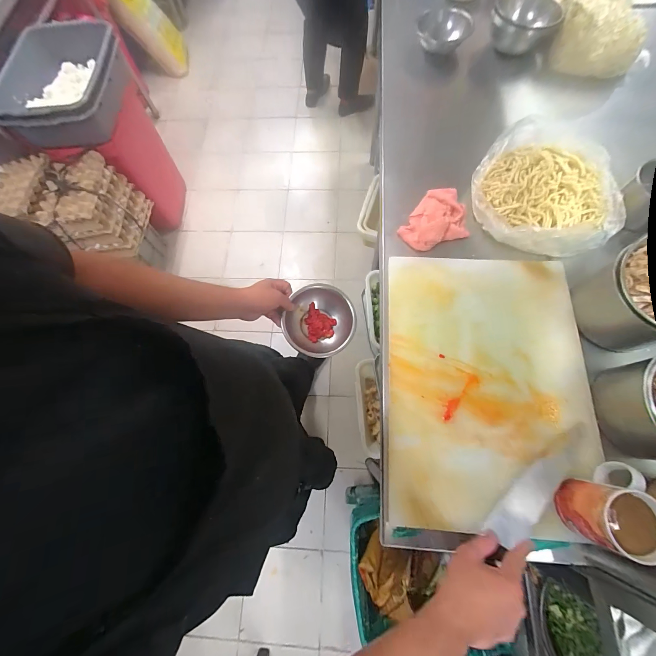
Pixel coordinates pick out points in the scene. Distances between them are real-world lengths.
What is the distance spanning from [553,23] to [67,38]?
1733mm

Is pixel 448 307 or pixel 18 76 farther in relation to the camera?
pixel 18 76

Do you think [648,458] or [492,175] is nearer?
[648,458]

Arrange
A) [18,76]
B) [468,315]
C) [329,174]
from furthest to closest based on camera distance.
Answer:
[329,174] → [18,76] → [468,315]

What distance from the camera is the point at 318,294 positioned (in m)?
0.647

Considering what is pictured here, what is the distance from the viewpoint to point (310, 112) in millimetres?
2069

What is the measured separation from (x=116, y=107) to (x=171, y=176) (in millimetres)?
358

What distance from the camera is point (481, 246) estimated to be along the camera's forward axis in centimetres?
64.6

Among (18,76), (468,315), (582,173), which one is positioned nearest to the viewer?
(468,315)

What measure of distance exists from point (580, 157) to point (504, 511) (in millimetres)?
724

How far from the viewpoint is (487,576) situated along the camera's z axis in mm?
382

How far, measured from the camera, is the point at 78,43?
1.177 meters

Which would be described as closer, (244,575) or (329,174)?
(244,575)

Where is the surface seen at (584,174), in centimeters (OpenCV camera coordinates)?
(54.5, -32.7, 62.4)

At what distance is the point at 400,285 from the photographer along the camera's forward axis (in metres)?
0.595

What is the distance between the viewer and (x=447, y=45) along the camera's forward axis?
0.830m

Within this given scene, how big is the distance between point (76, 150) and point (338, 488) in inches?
75.40

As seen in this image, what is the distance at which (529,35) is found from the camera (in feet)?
2.611

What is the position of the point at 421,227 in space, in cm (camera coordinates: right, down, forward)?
(20.2, -21.6, 63.3)

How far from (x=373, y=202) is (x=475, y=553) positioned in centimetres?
123.4

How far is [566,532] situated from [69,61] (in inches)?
84.14

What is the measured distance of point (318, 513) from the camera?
4.061 ft

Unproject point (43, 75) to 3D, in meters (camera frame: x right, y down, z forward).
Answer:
(-1.179, -1.048, 1.218)
